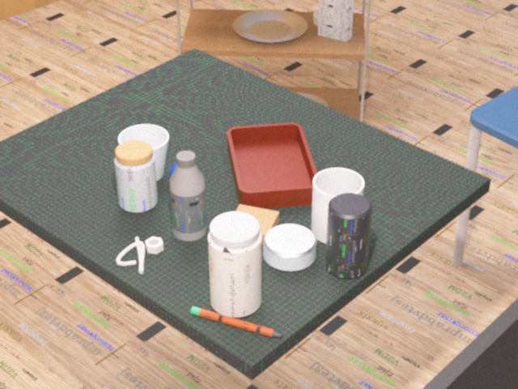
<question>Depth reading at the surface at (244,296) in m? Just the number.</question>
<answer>1.45</answer>
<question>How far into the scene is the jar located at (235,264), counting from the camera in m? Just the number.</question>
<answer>1.41</answer>
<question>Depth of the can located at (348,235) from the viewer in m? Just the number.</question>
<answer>1.49</answer>
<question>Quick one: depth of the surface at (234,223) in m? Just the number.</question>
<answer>1.42</answer>
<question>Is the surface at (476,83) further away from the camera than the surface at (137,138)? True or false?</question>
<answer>True</answer>
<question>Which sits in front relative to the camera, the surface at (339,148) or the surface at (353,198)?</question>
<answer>surface at (353,198)</answer>
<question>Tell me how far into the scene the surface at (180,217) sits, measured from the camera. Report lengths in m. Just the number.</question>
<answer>1.60</answer>
